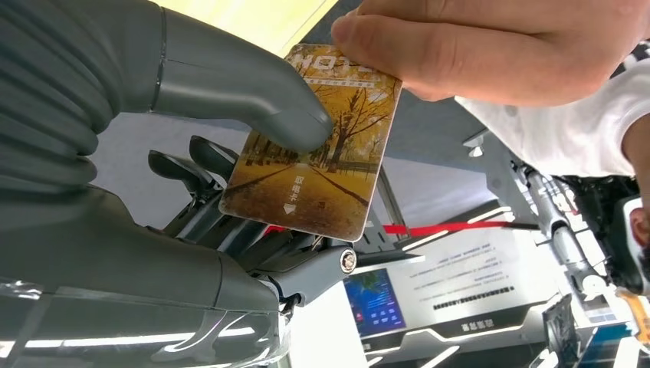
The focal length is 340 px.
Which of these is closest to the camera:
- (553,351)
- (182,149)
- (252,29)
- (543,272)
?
(252,29)

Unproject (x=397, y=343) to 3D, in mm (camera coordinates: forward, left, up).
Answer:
(8245, -1774, -3875)

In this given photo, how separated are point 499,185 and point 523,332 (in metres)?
4.826

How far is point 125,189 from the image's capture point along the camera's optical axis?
2.294 meters

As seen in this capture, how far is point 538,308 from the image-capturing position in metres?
6.393

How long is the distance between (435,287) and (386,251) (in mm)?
7128

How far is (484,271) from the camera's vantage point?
708.4 centimetres

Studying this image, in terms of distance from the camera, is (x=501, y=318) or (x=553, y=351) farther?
(x=501, y=318)

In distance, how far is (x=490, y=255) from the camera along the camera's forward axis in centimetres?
703.3

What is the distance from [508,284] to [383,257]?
672.0 centimetres

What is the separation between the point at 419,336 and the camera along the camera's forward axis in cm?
788.8

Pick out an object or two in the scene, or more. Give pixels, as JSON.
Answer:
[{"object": "room key card", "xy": [314, 164]}]

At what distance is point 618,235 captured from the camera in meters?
1.445

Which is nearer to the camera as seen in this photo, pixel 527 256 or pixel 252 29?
pixel 252 29

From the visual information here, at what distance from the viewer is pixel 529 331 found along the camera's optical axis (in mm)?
6371

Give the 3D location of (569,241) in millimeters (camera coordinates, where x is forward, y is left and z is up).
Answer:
(1504, -1095, -255)

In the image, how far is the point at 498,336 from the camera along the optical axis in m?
6.713

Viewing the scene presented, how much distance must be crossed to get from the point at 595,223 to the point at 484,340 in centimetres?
646.5
